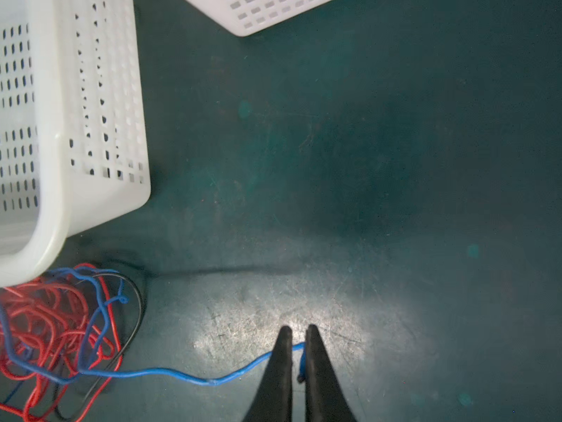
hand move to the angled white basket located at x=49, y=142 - 11.7 cm left, 6.1 cm up, 5.2 cm forward
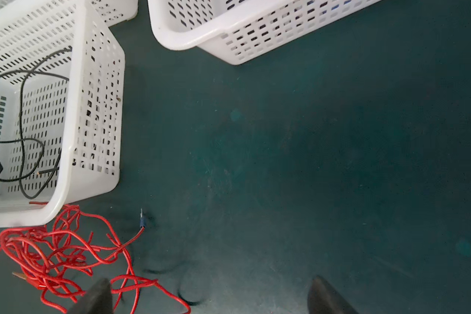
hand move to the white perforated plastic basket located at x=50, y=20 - 20.6 cm left, 8.0 cm up, 30.7 cm forward
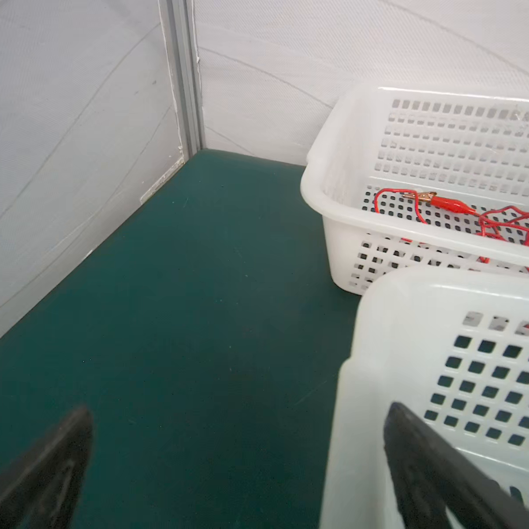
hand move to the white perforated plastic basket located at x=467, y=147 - 26.6 cm right, 3.9 cm up, 28.6 cm forward
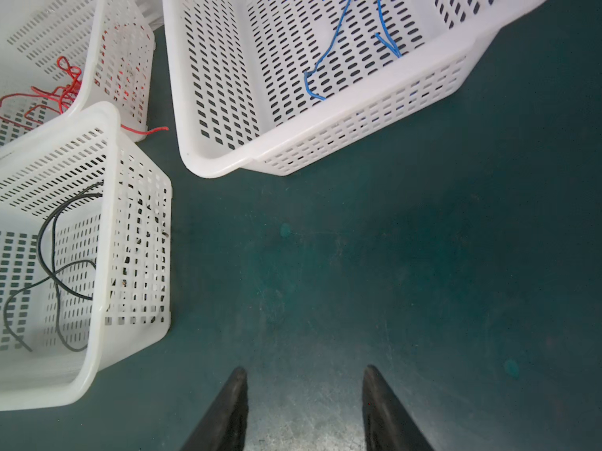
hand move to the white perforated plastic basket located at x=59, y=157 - 29.9 cm left, 1.4 cm up, 27.4 cm forward
